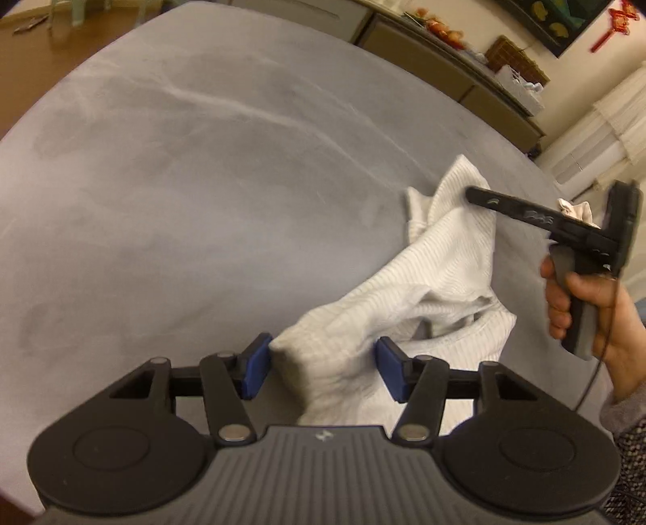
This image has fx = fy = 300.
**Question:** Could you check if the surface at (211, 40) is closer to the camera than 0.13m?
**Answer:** no

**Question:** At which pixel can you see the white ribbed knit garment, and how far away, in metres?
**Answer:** (440, 275), 0.205m

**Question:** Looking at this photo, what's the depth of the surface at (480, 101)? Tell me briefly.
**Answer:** About 1.199m.

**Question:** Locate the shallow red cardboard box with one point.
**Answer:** I don't see any shallow red cardboard box in this image.

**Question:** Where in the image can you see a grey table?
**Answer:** (182, 202)

